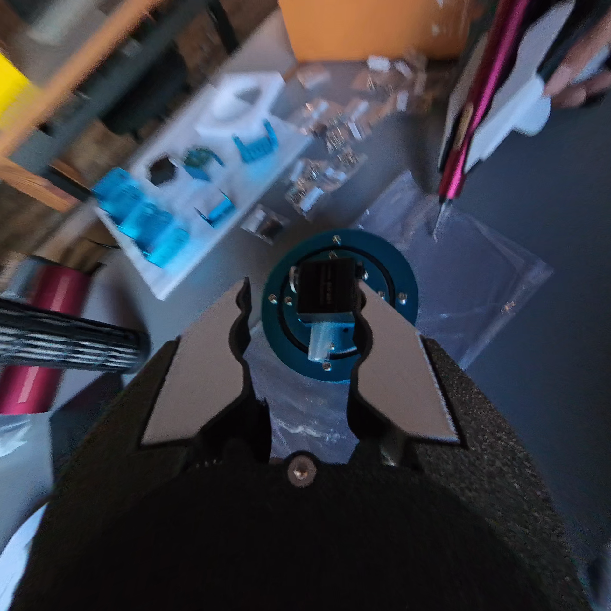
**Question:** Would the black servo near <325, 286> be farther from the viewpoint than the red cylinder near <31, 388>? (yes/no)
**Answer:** no

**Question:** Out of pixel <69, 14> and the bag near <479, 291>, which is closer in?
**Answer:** the bag near <479, 291>

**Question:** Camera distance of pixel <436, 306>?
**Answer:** 0.239 m

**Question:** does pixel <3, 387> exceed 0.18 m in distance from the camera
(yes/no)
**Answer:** yes

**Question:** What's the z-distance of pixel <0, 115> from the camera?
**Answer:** 0.820 m

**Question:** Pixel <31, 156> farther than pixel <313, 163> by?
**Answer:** 0.513 m

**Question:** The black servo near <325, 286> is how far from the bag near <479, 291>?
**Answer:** 0.156 m

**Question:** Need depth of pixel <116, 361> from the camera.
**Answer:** 0.301 m

